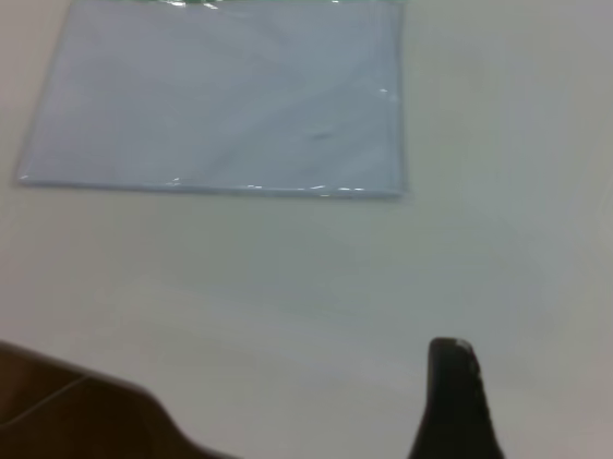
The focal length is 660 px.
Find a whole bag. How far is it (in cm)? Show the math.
Position in the image: (219, 88)
Endpoints: (44, 86), (400, 94)
Size in pixels = √((400 - 44)² + (94 - 86)²) = 356 px
Real size ≈ 31.2 cm
Distance from the camera = focal length × real size / size in pixels = 660 × 31.2 / 356 = 57.8 cm
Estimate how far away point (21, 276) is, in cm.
49.2
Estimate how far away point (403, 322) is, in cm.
49.3
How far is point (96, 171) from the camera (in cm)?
54.2
